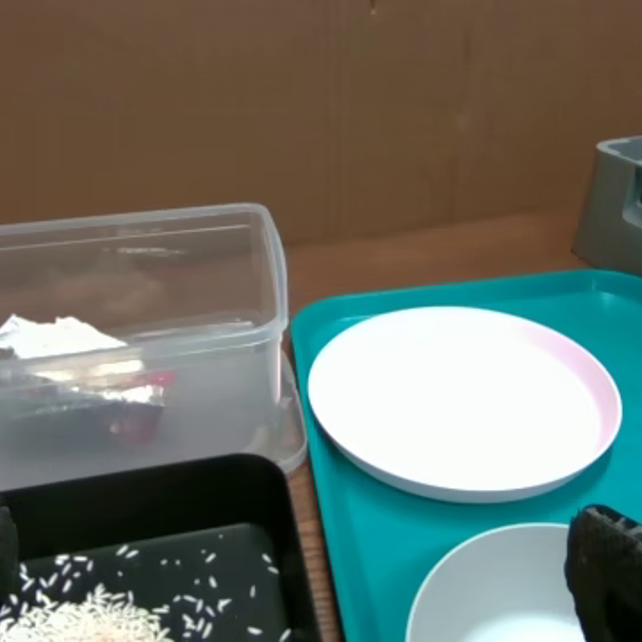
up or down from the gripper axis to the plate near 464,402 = down
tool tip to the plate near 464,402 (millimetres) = 298
